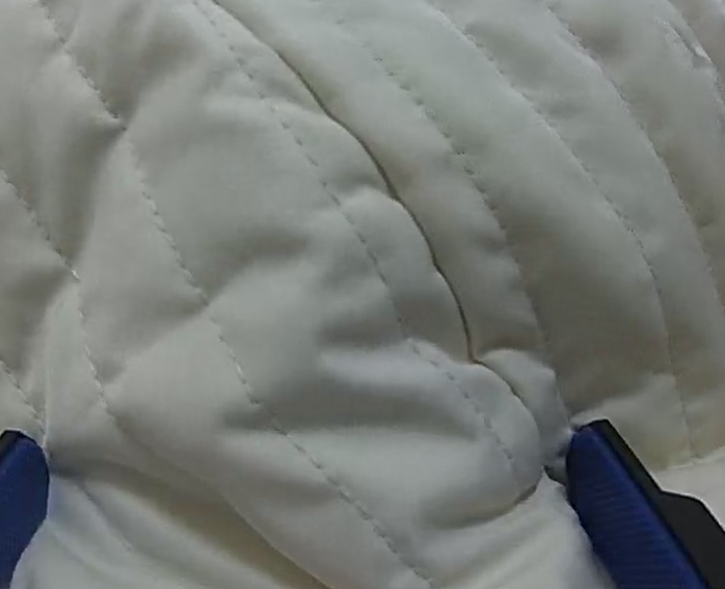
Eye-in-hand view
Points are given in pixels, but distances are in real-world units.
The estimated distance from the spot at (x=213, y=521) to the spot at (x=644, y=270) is 84mm.
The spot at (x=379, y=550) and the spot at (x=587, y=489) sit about 38mm from each other.
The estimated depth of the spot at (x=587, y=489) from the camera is 99mm.
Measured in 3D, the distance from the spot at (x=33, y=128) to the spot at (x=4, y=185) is 11mm.
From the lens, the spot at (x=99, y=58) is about 98mm away.
